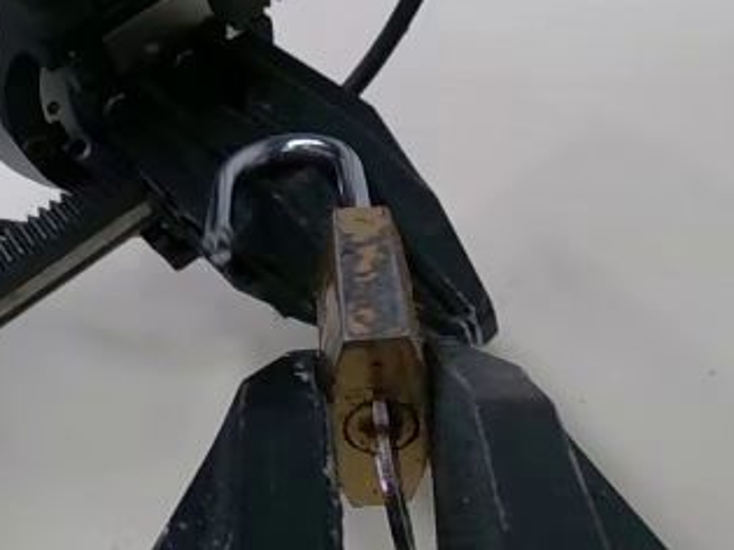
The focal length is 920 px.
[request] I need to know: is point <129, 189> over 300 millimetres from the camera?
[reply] No
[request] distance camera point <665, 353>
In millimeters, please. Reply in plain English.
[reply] I'd say 238 millimetres.
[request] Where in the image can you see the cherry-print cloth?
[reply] The camera can't see the cherry-print cloth from here.
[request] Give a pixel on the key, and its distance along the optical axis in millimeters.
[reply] <399, 534>, 91 millimetres
